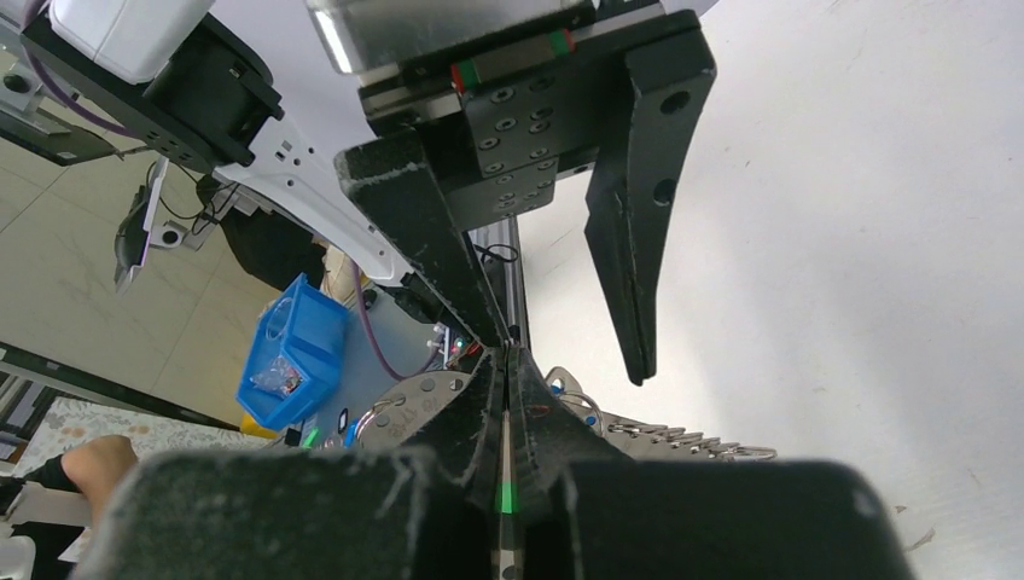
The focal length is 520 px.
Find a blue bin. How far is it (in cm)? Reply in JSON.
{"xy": [290, 351], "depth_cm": 84.5}
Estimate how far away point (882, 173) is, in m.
0.37
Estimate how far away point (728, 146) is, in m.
0.50
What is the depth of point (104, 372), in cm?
229.0
